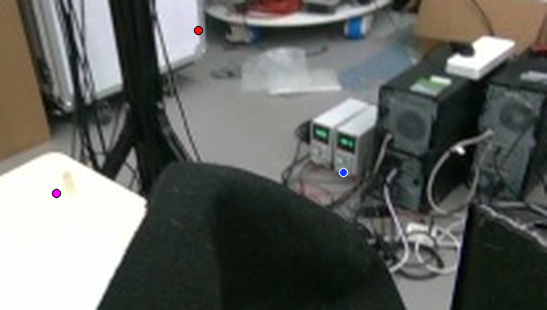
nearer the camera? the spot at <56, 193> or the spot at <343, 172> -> The spot at <56, 193>.
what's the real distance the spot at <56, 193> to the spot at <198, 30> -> Approximately 6 ft.
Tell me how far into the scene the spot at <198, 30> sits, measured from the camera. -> Approximately 8 ft.
